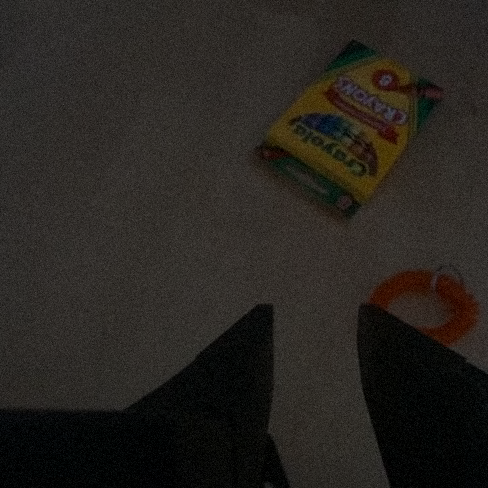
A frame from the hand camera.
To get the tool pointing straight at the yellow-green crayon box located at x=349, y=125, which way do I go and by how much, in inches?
Shift it 1.4 in right and 1.4 in up.
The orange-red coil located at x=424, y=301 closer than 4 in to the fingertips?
No
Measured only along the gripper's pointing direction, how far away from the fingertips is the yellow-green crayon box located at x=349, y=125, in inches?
Around 7.0 in to go.
